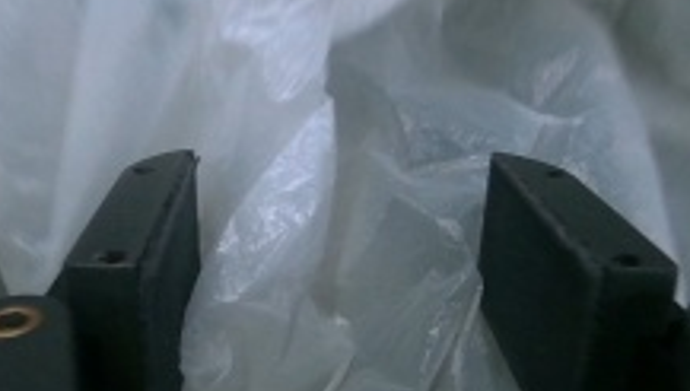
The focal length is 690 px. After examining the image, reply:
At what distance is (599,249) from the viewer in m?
0.083

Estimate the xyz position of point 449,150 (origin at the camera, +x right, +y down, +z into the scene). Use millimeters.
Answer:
(21, -9, 139)

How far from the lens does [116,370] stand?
0.080m

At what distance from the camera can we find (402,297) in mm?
128

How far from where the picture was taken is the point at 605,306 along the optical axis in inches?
3.16

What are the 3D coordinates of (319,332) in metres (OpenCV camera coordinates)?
(-0.005, 0.024, 0.121)

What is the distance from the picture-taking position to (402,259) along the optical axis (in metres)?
0.129

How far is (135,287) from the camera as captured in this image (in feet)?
0.257

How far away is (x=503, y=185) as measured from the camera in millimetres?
104

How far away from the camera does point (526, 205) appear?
0.318 ft

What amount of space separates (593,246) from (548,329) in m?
0.014

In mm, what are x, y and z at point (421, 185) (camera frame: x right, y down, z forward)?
(14, -2, 129)

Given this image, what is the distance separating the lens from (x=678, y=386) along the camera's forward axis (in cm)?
7.6

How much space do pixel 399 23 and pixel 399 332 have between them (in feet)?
0.209

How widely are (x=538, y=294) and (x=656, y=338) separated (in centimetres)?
1.6
